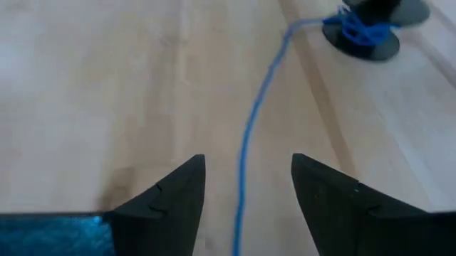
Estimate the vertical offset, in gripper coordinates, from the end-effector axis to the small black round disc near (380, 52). It's 4.8 cm up in the gripper's frame.
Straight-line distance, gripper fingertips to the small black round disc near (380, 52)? I estimate 16.5 cm.
